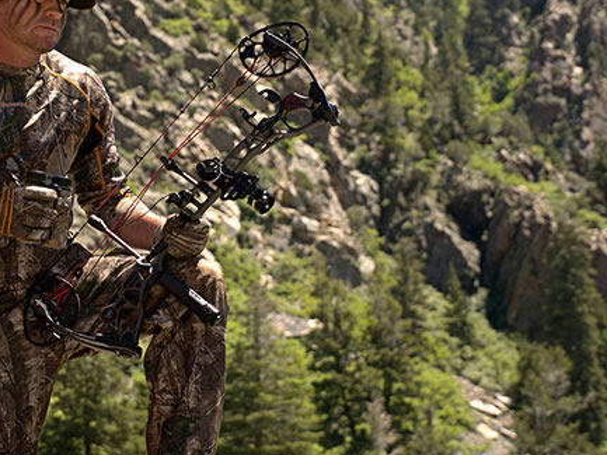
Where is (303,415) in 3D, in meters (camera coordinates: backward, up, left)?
(-38.22, -6.80, 0.02)

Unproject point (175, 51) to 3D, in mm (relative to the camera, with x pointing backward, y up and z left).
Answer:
(-73274, 12441, 8960)

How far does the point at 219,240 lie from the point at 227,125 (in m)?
9.93

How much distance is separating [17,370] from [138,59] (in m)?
65.5

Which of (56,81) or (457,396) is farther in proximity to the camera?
(457,396)

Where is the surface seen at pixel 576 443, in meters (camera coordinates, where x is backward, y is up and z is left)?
(-62.04, -12.31, -15.46)

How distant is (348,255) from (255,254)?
469 inches

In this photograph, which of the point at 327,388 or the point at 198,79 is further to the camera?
the point at 198,79

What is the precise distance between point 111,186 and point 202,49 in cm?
7040

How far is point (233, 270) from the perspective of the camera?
61.6 meters

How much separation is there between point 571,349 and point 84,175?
259 feet

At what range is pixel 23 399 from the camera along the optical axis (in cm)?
567

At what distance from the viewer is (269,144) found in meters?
6.07

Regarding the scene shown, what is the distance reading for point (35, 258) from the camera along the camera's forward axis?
5827 mm

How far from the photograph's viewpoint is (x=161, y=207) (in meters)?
46.4

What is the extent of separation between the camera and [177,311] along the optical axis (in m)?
5.71

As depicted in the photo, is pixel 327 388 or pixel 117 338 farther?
pixel 327 388

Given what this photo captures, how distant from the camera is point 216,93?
76.3 metres

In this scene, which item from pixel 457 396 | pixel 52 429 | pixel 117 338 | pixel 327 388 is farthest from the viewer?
pixel 457 396

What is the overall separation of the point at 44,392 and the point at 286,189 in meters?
68.3

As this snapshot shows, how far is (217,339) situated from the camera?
5.80 m

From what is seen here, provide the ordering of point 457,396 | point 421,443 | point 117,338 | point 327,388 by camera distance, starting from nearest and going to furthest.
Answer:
point 117,338 → point 421,443 → point 327,388 → point 457,396

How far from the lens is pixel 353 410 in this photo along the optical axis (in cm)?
5188
